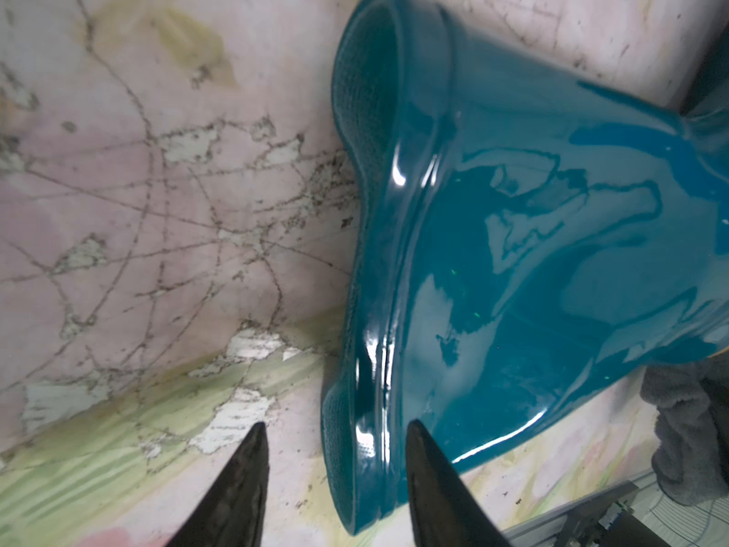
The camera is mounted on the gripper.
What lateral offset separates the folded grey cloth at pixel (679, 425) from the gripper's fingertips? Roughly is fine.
290 mm right.
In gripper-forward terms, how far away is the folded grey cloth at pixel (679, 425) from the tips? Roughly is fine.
112 mm.
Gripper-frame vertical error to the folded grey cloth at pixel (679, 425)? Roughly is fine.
142 mm down.
